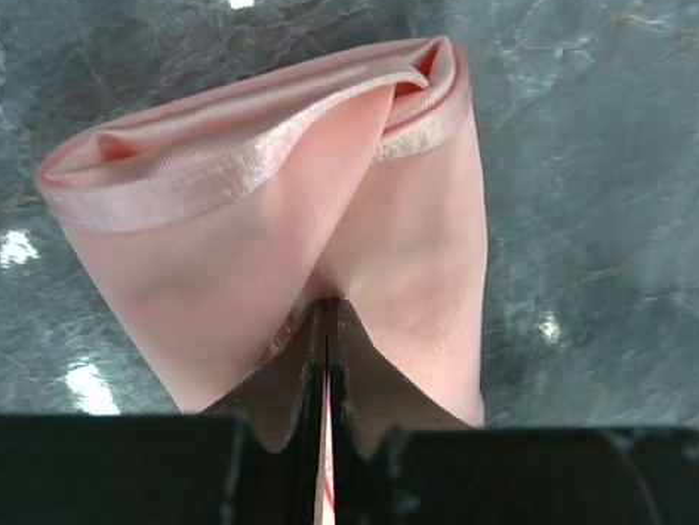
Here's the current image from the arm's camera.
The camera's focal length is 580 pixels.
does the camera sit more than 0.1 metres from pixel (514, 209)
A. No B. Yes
B
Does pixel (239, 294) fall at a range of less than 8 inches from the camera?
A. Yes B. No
A
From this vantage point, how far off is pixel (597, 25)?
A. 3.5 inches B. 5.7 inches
B
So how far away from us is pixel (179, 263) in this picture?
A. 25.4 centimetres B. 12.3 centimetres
B
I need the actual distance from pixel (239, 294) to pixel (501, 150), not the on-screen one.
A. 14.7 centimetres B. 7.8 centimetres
B
